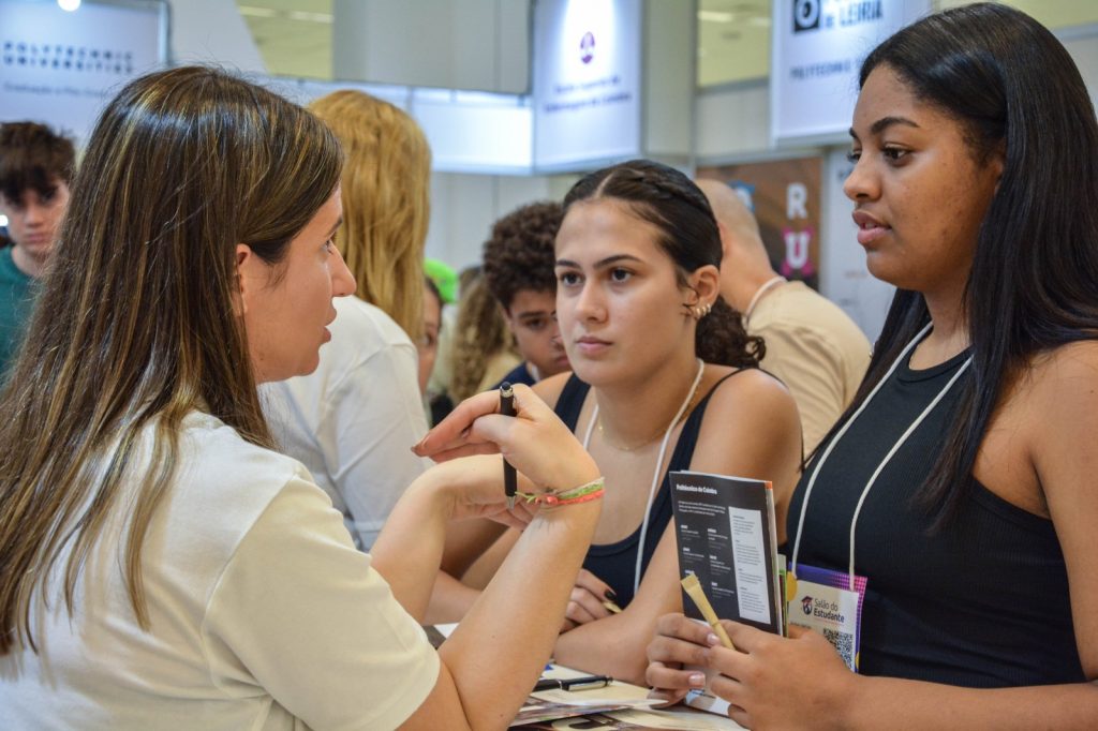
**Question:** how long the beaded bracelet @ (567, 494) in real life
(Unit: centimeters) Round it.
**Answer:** 6

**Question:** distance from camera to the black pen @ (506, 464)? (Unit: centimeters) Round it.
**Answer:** 151

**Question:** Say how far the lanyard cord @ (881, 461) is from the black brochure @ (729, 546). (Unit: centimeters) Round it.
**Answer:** 14

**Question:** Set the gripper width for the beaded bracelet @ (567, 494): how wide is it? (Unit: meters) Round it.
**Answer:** 0.01

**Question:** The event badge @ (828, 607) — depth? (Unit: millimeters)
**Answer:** 1545

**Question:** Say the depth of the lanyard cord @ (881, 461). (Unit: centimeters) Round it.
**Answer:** 155

